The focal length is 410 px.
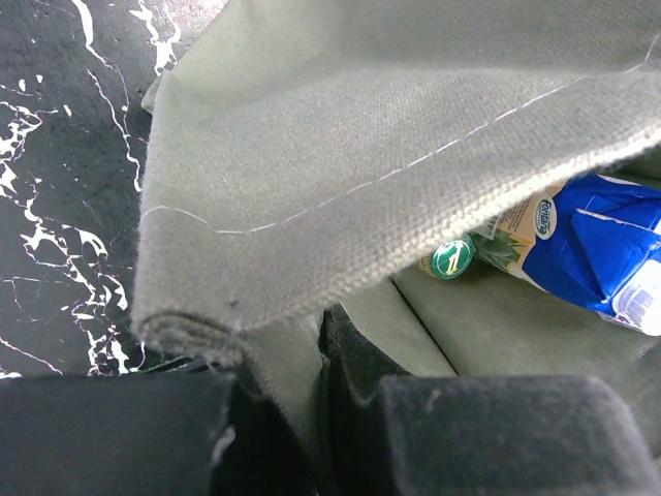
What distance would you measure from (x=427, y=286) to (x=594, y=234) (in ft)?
0.432

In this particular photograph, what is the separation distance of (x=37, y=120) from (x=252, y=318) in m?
0.299

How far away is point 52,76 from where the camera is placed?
271mm

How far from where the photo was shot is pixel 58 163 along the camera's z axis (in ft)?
0.957

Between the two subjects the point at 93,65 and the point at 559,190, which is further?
the point at 93,65

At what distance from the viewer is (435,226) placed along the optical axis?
6.7 cm

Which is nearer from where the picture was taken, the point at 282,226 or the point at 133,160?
the point at 282,226

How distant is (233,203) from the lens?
3.83 inches

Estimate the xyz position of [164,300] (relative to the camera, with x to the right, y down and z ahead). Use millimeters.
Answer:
(-27, 8, 68)

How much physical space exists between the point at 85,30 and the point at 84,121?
0.059 m

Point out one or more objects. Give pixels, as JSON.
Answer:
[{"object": "green-capped bottle", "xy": [451, 258]}]

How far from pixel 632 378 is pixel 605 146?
0.701 ft

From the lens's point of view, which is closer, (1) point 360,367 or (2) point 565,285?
(1) point 360,367

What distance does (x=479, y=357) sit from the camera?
0.257 metres

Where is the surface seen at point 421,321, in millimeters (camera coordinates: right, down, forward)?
(75, 54, 309)

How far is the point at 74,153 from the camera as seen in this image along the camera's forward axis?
293 millimetres

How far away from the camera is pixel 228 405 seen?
0.113ft

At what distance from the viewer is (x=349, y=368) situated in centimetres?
8.0
